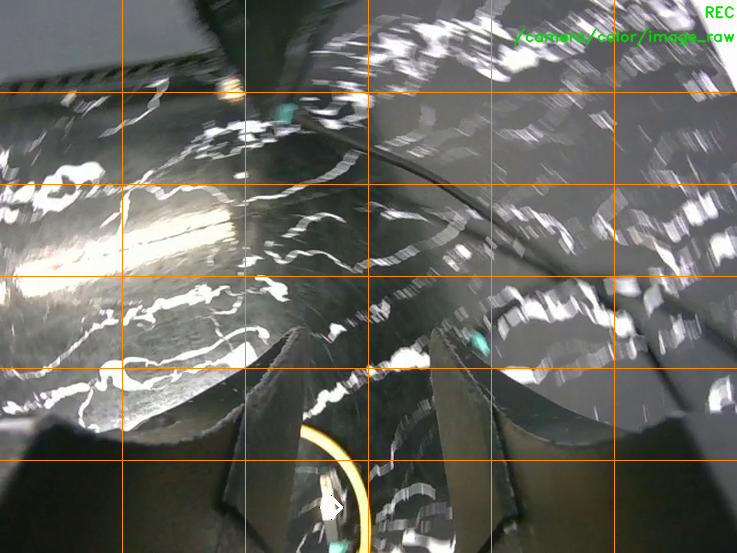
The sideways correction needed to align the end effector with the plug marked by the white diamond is 0.9 inches to the left.
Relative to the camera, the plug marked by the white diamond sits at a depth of 10.8 inches.
